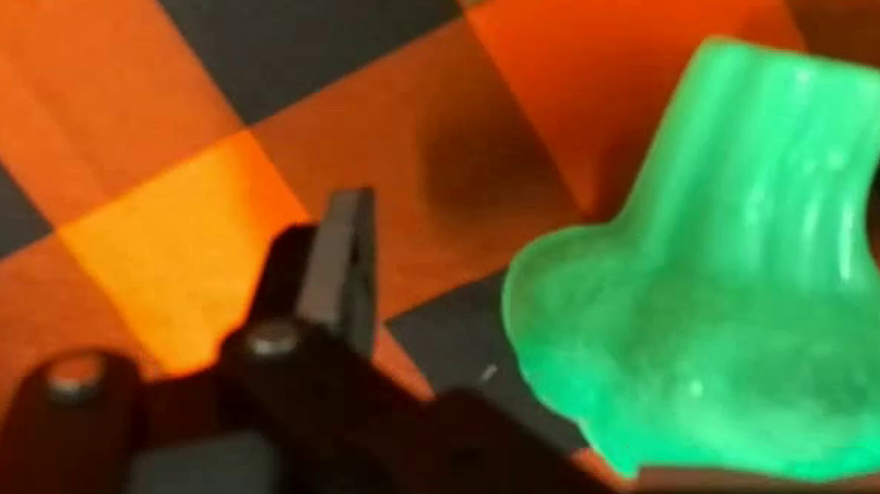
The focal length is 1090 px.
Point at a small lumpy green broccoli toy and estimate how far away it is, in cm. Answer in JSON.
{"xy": [717, 336], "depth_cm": 12.8}
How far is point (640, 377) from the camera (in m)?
0.130
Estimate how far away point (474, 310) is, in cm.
18.2
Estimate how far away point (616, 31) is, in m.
0.159
